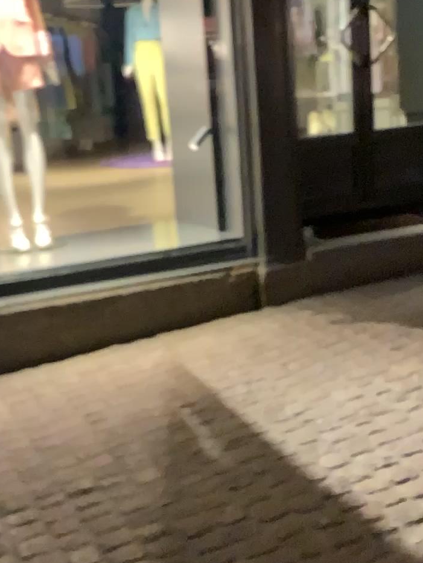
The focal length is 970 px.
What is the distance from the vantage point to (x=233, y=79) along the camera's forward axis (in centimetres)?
475

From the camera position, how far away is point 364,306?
4.62 meters

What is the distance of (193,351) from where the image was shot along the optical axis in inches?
172

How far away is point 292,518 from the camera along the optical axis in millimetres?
2791

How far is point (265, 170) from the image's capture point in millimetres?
4799

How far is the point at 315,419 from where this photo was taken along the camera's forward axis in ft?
11.4

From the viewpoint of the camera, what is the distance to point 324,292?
5.00 m

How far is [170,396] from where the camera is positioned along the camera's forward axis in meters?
3.86
